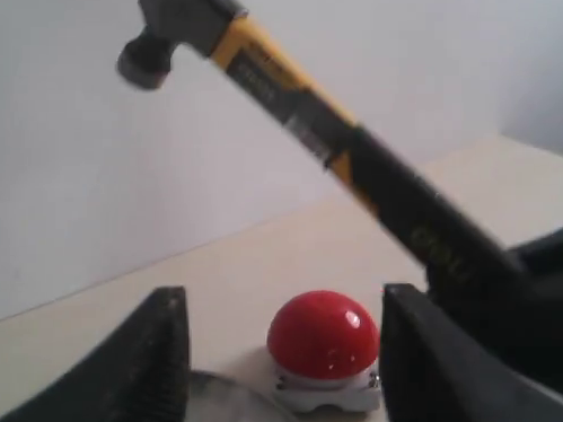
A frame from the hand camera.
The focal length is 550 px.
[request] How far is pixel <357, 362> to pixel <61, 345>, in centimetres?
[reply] Just about 26.4 cm.
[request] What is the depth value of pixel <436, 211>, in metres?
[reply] About 0.303 m from the camera.
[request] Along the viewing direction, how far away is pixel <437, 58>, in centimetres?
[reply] Around 76.9 cm.
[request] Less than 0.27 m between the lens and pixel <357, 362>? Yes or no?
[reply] no
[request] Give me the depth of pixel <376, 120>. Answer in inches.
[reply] That's 29.4 in.
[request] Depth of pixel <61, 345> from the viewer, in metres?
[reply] Pixel <61, 345> sits about 0.506 m away.
